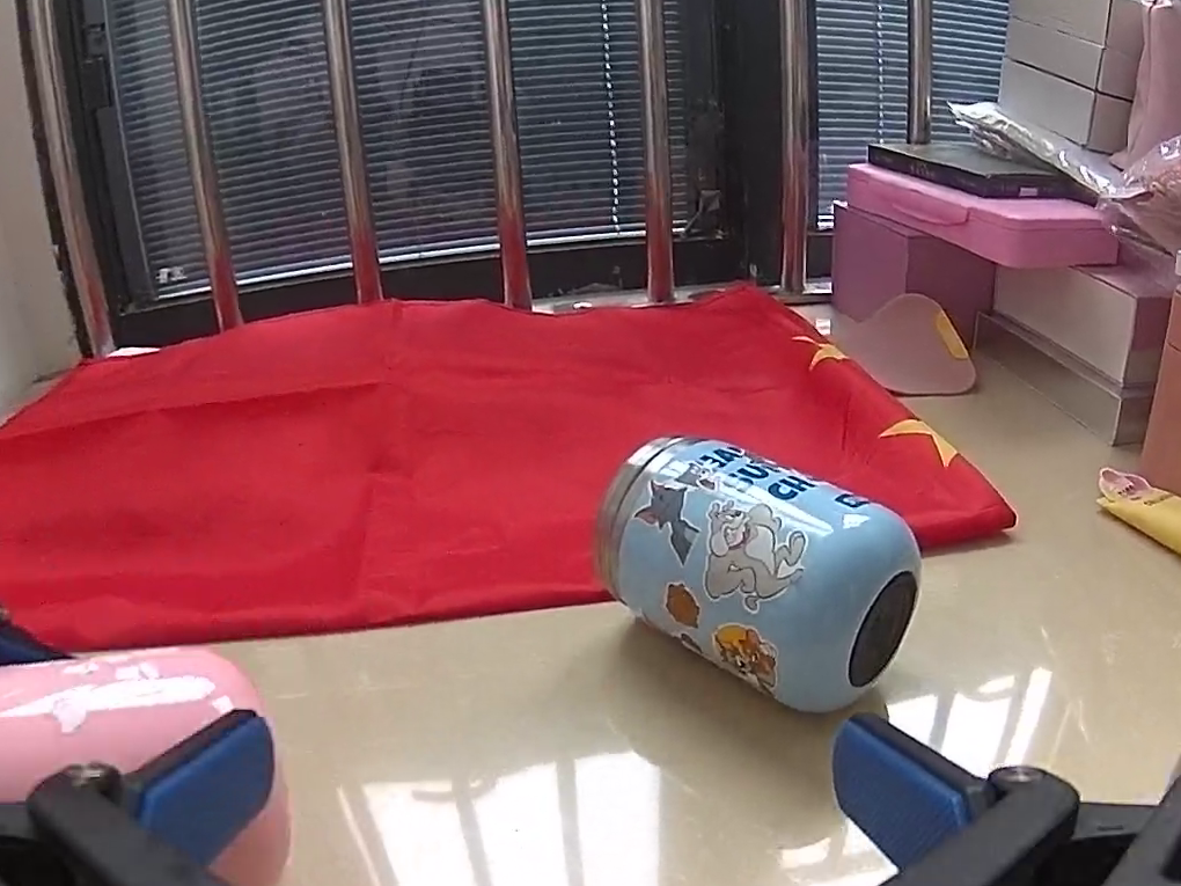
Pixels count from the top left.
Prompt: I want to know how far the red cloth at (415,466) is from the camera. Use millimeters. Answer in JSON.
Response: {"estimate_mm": 485}

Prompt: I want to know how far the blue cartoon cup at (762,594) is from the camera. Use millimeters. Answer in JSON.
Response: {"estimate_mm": 284}

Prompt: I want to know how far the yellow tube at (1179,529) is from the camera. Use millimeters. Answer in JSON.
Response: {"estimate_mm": 378}

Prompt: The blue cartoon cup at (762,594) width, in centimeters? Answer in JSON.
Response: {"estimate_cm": 8}

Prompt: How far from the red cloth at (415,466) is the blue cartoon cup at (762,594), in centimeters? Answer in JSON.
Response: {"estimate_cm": 26}

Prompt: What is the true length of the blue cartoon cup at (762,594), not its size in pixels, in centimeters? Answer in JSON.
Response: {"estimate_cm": 13}

